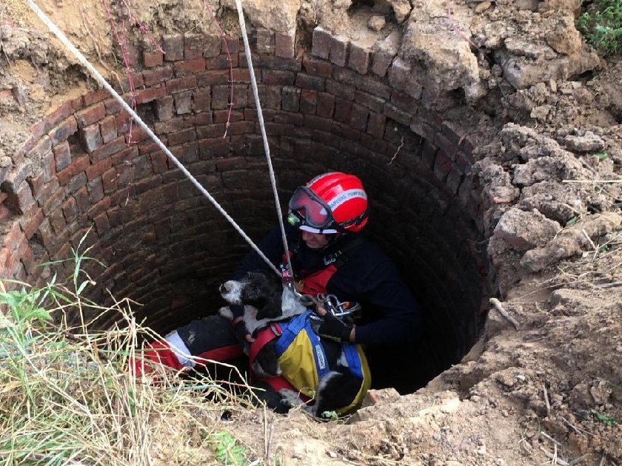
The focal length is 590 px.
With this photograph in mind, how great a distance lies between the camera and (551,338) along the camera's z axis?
1996 mm

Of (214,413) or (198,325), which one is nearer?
(214,413)

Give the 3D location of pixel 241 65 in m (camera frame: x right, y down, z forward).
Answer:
(-0.42, -1.00, 3.48)

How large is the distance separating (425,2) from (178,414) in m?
2.49

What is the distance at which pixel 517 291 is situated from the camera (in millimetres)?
2327

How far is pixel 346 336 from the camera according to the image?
3.25 m

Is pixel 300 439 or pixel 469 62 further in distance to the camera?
pixel 469 62

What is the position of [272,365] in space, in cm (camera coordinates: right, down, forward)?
(-21, 73, 325)

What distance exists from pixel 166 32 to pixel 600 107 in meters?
2.23

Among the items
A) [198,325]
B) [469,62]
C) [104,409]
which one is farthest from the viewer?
[198,325]

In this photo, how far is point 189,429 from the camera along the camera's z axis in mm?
1692

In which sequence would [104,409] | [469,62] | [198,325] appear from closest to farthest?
[104,409] → [469,62] → [198,325]

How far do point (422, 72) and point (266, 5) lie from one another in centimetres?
94

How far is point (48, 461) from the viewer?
140 cm

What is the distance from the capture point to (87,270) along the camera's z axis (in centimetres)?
368

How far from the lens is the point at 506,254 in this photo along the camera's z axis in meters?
2.50

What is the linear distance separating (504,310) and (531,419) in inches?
18.8

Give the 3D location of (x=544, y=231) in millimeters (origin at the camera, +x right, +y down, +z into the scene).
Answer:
(918, -7, 2393)

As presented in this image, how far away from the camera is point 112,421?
1.52 m

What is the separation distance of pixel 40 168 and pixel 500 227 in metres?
2.23

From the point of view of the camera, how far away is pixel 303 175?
13.5 feet

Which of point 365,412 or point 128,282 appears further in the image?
point 128,282

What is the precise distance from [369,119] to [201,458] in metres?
2.41
